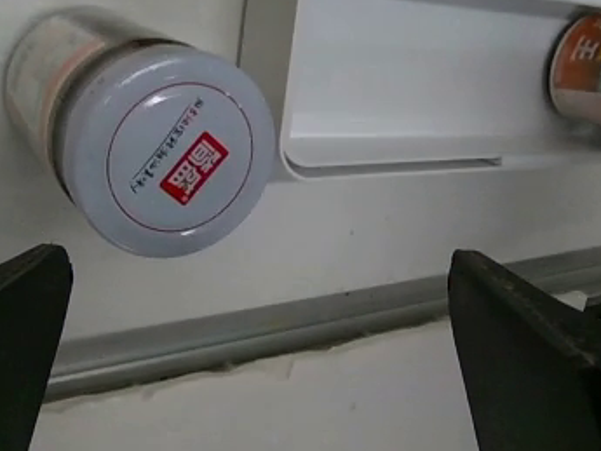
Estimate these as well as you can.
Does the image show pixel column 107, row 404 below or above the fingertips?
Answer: In the image, pixel column 107, row 404 is below the fingertips.
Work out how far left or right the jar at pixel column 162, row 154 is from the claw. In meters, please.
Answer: The left/right displacement of the jar at pixel column 162, row 154 relative to the tool tip is 0.027 m left.
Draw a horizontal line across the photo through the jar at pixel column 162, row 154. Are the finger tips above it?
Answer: No.
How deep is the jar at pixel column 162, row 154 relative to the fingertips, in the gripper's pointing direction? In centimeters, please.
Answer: The along-axis distance from the fingertips to the jar at pixel column 162, row 154 works out to 4.3 cm.
